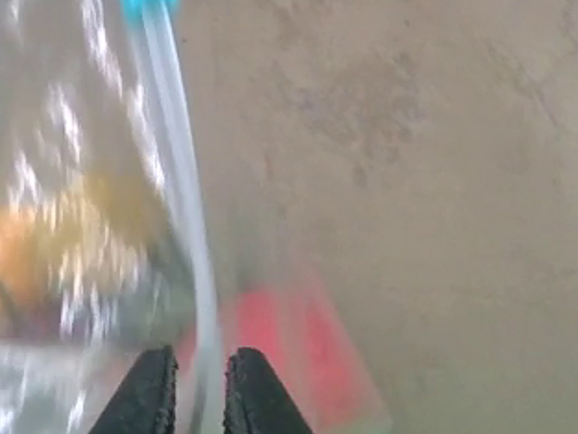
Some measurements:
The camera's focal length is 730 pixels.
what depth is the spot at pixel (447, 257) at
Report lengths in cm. Roughly 48.1 centimeters.
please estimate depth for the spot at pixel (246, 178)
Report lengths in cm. About 50.2 centimeters.
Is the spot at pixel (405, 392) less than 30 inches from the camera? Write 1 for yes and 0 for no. 1
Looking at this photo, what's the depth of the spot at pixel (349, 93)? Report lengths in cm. That's 56.0 centimeters.
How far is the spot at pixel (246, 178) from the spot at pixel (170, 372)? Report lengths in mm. It comes to 422 millimeters.
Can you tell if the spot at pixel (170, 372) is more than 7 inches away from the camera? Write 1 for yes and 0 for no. 0
